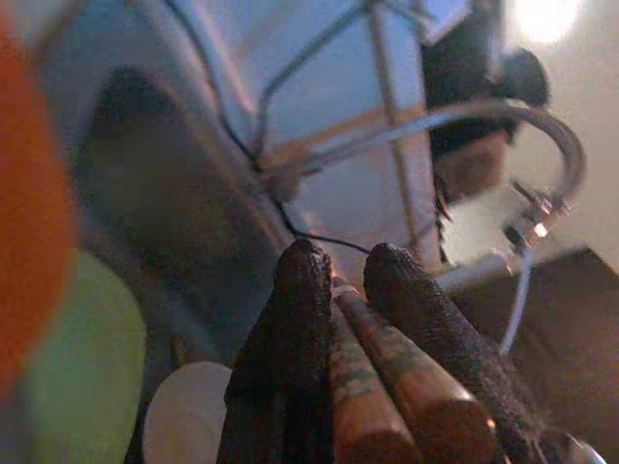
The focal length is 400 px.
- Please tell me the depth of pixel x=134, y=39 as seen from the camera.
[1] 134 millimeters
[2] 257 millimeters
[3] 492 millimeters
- 2
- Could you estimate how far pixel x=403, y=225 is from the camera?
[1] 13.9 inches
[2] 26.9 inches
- 2
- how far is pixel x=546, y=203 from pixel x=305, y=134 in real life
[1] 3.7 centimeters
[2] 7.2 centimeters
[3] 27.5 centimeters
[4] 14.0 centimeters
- 3
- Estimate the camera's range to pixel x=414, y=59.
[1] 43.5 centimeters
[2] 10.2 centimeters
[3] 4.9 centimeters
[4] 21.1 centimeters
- 1
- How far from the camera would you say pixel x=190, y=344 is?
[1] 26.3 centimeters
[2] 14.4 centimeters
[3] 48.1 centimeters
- 3
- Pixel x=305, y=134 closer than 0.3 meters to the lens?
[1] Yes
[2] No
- 2
